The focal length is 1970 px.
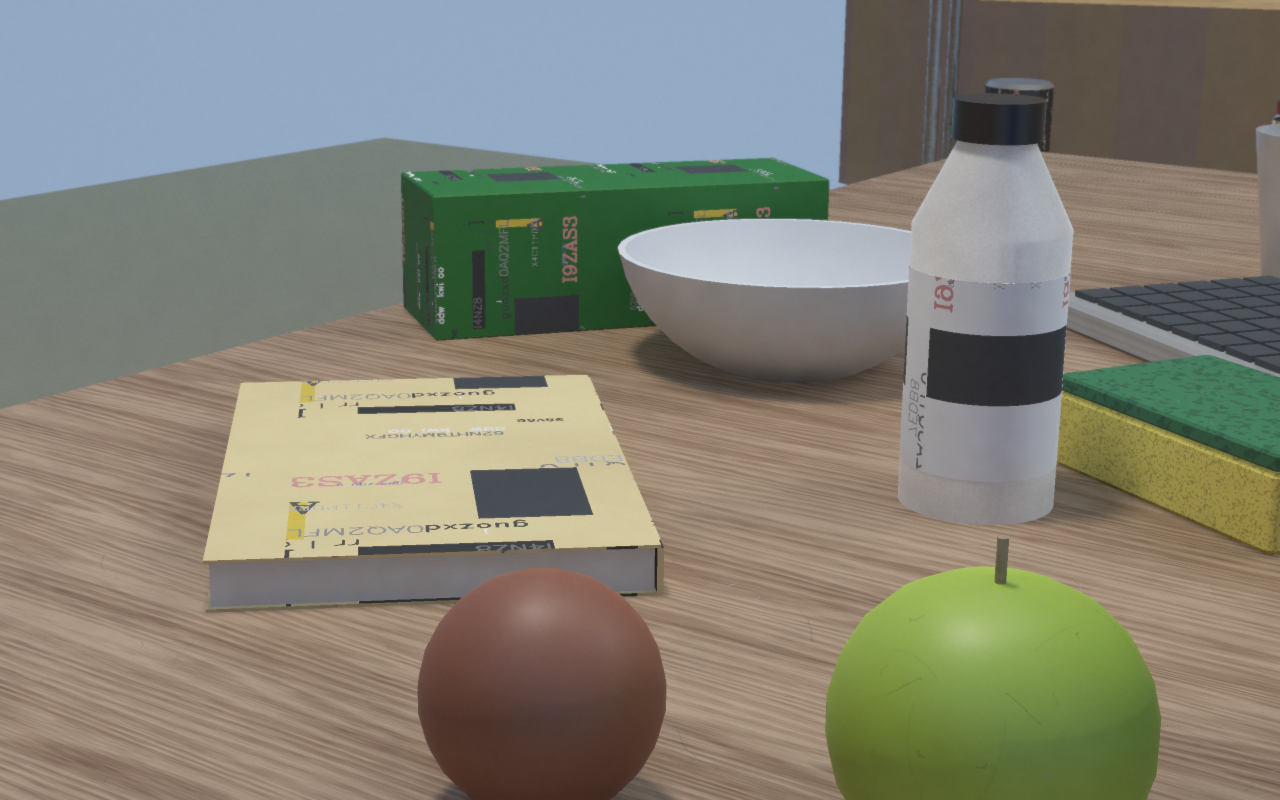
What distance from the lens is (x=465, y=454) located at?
666 mm

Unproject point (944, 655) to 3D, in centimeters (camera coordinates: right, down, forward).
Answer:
(6.2, 5.2, 39.9)

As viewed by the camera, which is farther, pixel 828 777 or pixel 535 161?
pixel 535 161

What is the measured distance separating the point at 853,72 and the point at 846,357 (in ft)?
17.293

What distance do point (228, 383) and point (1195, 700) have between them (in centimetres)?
43.8

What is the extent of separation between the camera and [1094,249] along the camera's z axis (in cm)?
110.7

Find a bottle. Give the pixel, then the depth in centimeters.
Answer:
[986, 323], 63.3 centimeters

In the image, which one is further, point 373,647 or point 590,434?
point 590,434

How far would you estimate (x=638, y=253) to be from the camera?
2.835ft

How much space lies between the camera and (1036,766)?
390 millimetres

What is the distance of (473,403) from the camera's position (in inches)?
28.60

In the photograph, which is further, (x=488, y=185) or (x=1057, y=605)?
(x=488, y=185)

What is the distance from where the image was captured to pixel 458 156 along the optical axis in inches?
255.88

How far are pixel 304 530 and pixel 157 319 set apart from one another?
376.6cm

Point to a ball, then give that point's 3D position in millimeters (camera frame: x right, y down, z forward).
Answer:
(541, 689), at (-21, 62, 421)

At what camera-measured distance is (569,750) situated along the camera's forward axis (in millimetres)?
423

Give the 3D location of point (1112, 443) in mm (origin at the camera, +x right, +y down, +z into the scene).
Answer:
(165, 15, 686)

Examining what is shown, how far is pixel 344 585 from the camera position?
0.574 metres

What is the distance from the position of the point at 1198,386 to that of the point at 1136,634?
160mm
